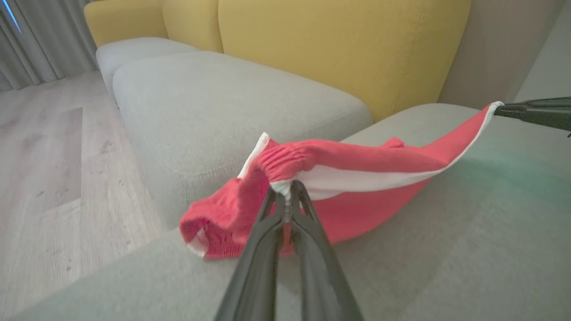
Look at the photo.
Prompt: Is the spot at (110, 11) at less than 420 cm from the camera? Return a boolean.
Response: True

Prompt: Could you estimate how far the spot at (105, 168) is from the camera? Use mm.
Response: 936 mm.

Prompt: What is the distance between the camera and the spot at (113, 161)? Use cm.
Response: 97.2 cm.

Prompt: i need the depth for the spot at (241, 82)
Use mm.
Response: 644 mm.

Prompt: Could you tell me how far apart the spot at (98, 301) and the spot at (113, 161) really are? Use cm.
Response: 102.5 cm.

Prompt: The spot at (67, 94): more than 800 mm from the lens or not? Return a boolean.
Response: True

